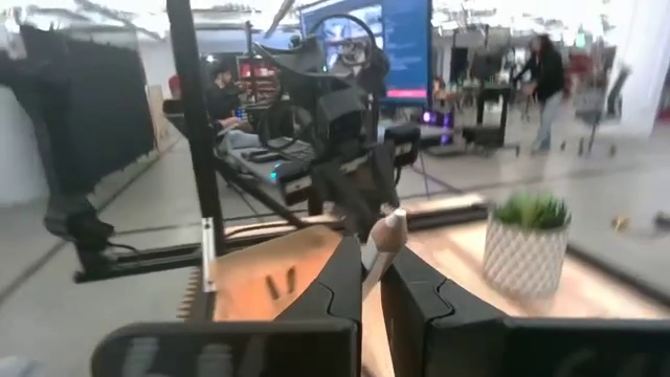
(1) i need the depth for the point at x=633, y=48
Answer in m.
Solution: 4.484 m
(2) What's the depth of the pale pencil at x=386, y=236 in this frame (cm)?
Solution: 8.8 cm
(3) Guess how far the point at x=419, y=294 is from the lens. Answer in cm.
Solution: 6.7 cm
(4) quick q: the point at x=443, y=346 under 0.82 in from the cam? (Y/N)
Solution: N
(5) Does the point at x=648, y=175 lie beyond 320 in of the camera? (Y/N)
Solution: N
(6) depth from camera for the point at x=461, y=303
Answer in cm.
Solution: 6.4 cm
